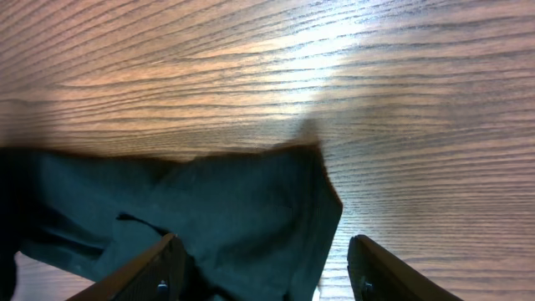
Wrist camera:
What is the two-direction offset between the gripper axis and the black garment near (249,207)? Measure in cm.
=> Left 1.1 centimetres, down 4.3 centimetres
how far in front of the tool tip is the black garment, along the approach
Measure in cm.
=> 8.1 centimetres
